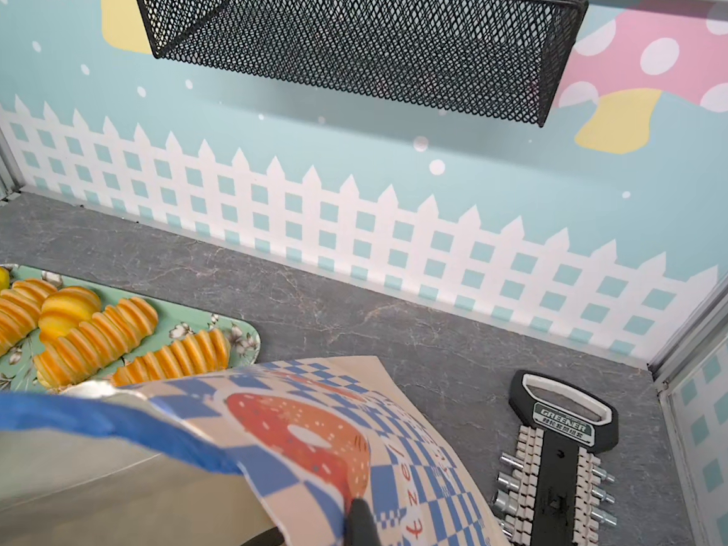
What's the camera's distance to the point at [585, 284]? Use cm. 61.8 centimeters
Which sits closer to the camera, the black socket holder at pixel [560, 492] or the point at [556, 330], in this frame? the black socket holder at pixel [560, 492]
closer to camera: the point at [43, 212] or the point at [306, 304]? the point at [306, 304]
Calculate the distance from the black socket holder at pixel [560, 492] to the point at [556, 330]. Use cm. 26.7 centimeters
